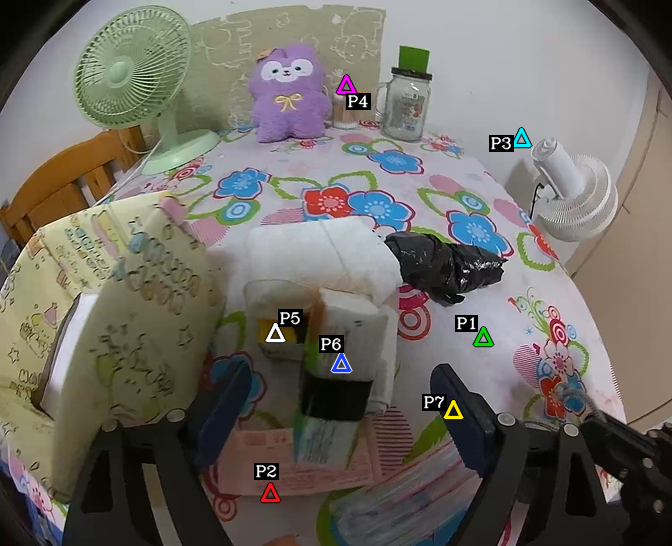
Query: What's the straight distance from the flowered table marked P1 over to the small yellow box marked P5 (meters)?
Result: 0.149
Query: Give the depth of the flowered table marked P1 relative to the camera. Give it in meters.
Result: 0.172
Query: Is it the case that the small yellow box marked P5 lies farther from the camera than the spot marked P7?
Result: yes
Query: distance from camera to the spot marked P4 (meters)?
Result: 0.412
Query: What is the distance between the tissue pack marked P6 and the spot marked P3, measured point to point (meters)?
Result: 0.801
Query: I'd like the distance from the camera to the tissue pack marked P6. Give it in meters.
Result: 0.085
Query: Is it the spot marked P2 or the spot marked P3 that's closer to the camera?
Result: spot marked P2
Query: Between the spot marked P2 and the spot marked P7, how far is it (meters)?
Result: 0.103
